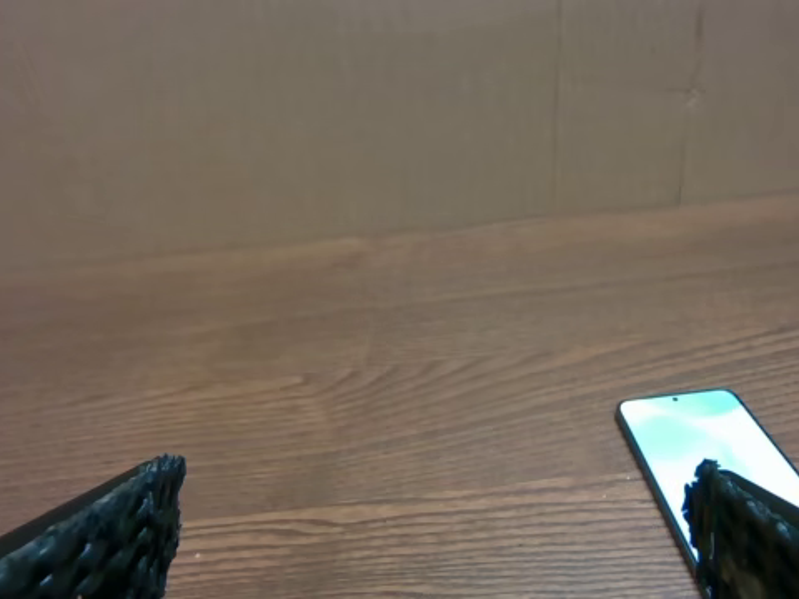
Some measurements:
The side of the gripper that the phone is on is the right.
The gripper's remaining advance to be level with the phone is 18.1 centimeters.
